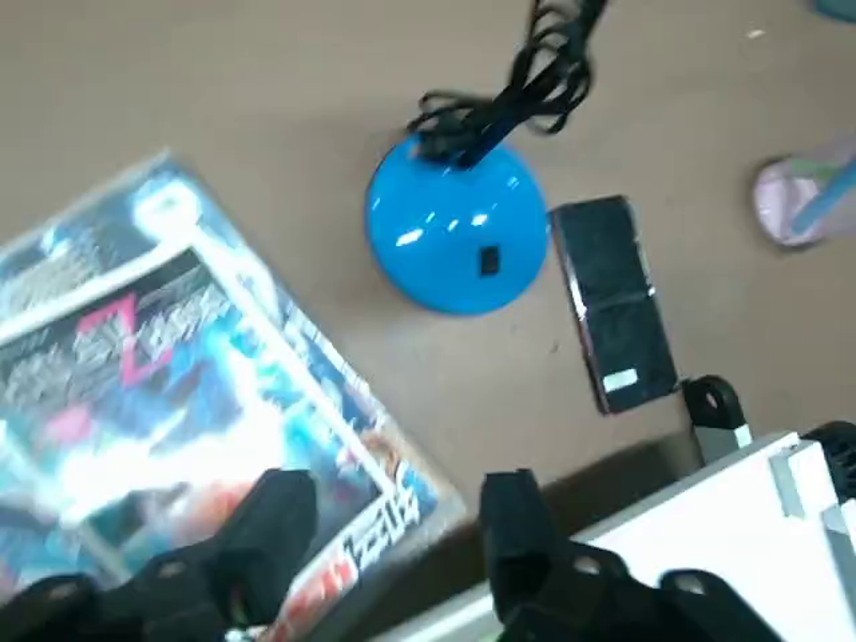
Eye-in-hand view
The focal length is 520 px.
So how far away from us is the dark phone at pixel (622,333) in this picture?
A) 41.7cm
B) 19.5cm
A
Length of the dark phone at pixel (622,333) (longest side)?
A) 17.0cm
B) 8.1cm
A
